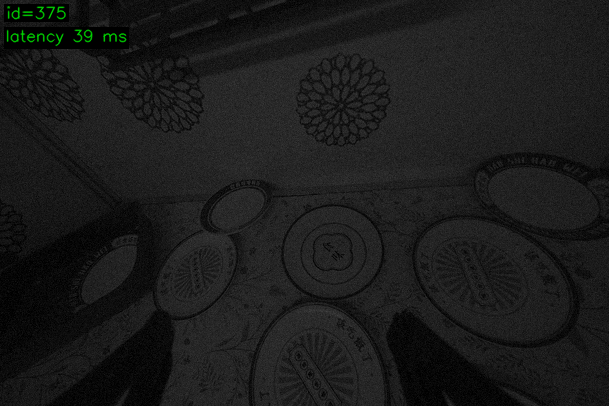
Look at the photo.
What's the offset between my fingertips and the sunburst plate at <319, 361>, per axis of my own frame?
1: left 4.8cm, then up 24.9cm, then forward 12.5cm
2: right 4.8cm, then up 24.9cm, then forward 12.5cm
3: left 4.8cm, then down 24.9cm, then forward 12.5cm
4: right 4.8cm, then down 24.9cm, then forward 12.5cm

4

